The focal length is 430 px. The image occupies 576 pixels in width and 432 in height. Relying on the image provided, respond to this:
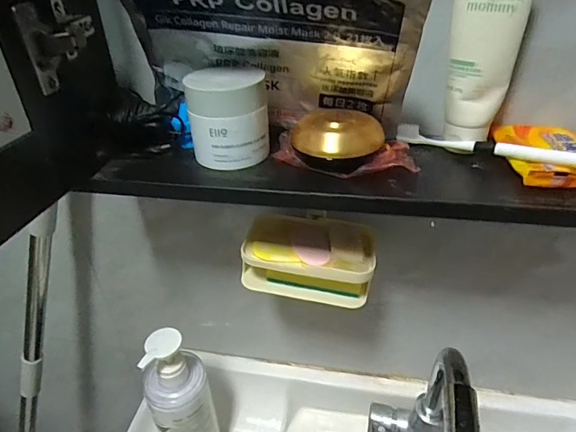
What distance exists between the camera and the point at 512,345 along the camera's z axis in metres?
0.618

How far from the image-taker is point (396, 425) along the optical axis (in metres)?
0.572

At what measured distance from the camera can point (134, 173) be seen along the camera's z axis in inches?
15.38

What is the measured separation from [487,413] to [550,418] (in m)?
0.083

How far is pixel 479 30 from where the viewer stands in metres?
0.346

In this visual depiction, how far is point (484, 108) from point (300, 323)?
0.380m

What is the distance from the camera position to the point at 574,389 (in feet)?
2.026

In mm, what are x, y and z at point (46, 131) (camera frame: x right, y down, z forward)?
(-187, -65, 325)

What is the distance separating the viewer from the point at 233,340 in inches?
25.93

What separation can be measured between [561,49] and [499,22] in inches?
2.94

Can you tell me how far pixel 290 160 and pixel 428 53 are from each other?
0.512 feet

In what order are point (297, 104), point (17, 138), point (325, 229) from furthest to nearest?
point (325, 229), point (297, 104), point (17, 138)

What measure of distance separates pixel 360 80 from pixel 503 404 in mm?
505

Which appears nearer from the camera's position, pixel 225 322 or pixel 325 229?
pixel 325 229

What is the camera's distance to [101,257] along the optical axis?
60.8 cm

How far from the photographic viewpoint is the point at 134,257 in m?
0.593

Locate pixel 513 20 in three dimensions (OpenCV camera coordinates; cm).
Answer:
(17.0, -14.8, 33.2)

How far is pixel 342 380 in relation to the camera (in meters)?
0.660

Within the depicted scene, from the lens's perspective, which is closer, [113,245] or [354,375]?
[113,245]

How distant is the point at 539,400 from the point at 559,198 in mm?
418

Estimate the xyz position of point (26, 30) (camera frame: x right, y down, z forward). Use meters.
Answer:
(-0.183, -0.129, 0.293)

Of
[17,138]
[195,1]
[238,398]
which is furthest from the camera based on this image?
[238,398]

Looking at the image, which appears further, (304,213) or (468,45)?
(304,213)
